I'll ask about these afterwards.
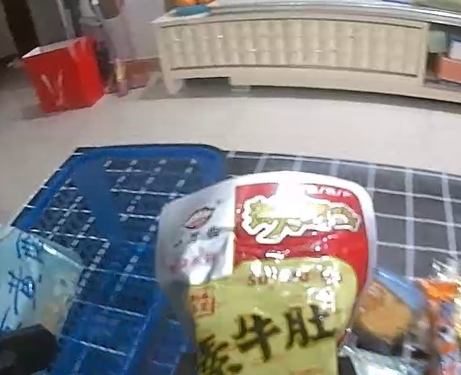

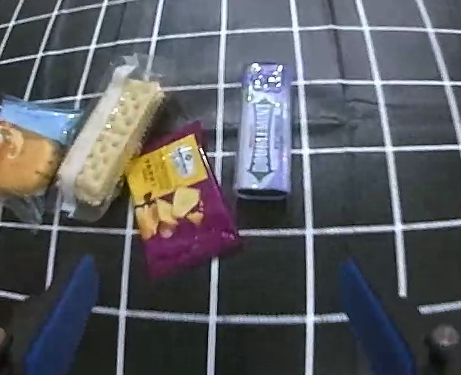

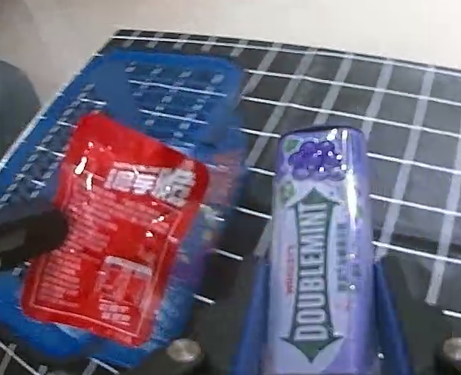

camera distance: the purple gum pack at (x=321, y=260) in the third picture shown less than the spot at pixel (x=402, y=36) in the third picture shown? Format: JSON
{"answer": true}

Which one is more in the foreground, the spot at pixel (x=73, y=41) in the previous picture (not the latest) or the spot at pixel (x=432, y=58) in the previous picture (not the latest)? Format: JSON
{"answer": "spot at pixel (x=432, y=58) in the previous picture (not the latest)"}

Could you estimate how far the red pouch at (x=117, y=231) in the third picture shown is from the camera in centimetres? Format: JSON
{"answer_cm": 17.3}

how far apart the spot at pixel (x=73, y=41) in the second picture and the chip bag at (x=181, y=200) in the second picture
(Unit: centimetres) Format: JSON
{"answer_cm": 17.0}

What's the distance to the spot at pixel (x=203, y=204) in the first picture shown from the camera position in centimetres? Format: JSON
{"answer_cm": 14.5}

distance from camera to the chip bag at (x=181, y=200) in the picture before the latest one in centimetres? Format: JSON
{"answer_cm": 21.3}

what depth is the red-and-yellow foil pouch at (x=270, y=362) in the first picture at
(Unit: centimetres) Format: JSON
{"answer_cm": 9.5}

